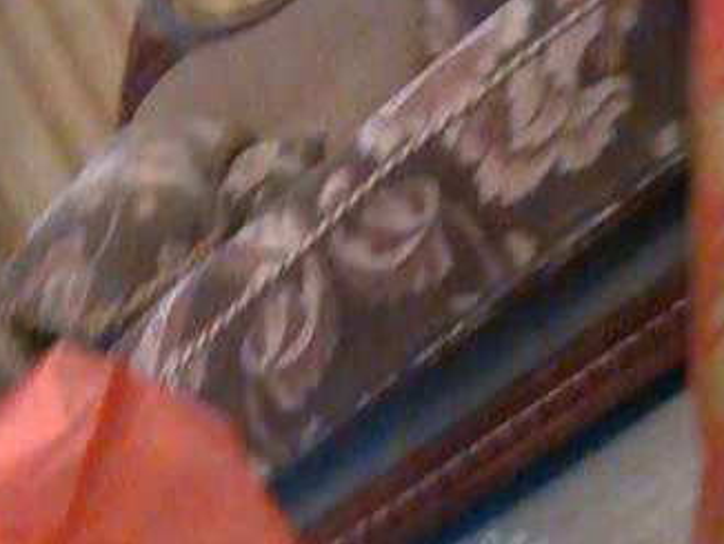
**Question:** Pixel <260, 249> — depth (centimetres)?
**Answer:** That's 91.7 cm.

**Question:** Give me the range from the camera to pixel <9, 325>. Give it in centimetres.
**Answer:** Approximately 109.3 cm.

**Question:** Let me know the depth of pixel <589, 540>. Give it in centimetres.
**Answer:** Estimated at 88.2 cm.

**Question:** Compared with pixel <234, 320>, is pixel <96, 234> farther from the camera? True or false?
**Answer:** true

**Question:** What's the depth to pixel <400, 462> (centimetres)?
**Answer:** It's roughly 99.6 cm from the lens.

